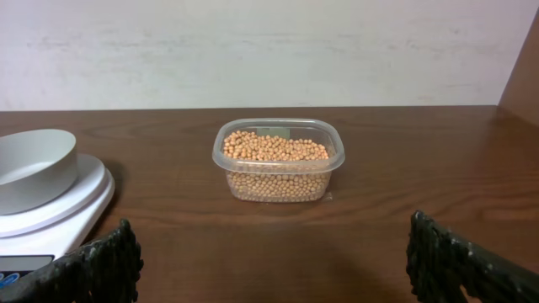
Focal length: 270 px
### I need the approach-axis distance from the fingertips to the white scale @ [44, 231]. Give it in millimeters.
149

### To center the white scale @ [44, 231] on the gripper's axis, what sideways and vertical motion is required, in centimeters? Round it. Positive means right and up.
[-23, -12]

